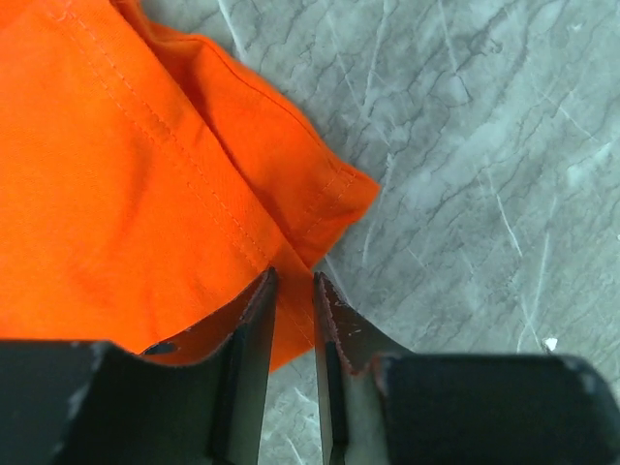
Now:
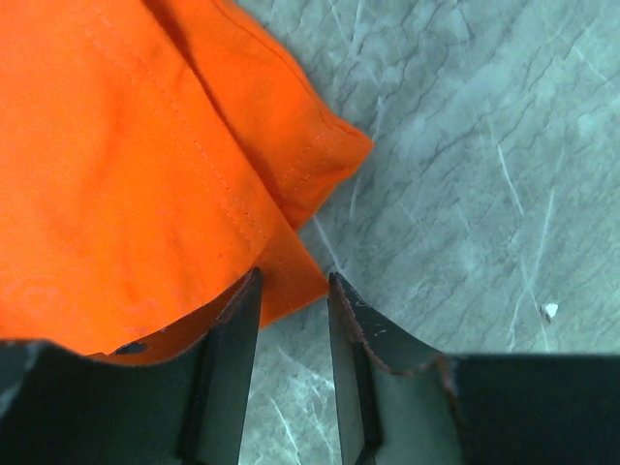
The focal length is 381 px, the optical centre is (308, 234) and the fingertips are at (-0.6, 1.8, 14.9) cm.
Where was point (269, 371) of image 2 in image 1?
[286, 412]
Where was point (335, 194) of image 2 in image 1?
[347, 239]
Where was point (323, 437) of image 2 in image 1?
out of view
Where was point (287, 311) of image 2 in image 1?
[302, 351]
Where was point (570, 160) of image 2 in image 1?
[561, 206]
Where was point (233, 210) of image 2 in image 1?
[252, 254]
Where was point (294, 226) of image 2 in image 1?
[308, 265]
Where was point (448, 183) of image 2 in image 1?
[452, 229]
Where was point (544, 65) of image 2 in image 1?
[535, 123]
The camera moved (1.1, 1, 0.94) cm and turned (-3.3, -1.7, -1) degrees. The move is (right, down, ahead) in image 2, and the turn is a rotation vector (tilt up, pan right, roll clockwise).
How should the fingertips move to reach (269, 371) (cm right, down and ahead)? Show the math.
Match in image 1: (286, 412)
Lens distortion: small
Corrected for the turn = (286, 412) rotated by (3.3, 1.7, 1) degrees = (295, 385)
Parallax in x = 295 - 269 = 26 px
Pixels from centre = 295 - 308 = -13 px
Depth = (focal length * move right - pixels from centre * move ahead) / parallax = (381 * 1.1 - (-13) * 0.94) / 26 = (419.1 - (-12.22)) / 26 = 431.32 / 26 = 16.6 cm
Right of the camera = (x - centre x) * depth / focal length = (269 - 308) * 16.6 / 381 = -1.7 cm
Down from the camera = (y - centre y) * depth / focal length = (371 - 234) * 16.6 / 381 = 6.0 cm
Offset = (right, down, depth) - fingertips = (-1.7, 6.0, 16.6) - (-0.6, 1.8, 14.9) = (-1.1, 4.2, 1.7) cm
Between the fingers? no
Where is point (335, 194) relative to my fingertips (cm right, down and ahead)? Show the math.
Match in image 1: (347, 239)
Lens distortion: small
Corrected for the turn = (347, 239) rotated by (3.3, 1.7, 1) degrees = (359, 218)
Parallax in x = 359 - 335 = 24 px
Pixels from centre = 359 - 308 = 51 px
Depth = (focal length * move right - pixels from centre * move ahead) / parallax = (381 * 1.1 - 51 * 0.94) / 24 = (419.1 - 47.94) / 24 = 371.16 / 24 = 15.5 cm
Right of the camera = (x - centre x) * depth / focal length = (335 - 308) * 15.5 / 381 = 1.1 cm
Down from the camera = (y - centre y) * depth / focal length = (194 - 234) * 15.5 / 381 = -1.6 cm
Offset = (right, down, depth) - fingertips = (1.1, -1.6, 15.5) - (-0.6, 1.8, 14.9) = (1.7, -3.4, 0.6) cm
Between the fingers? no
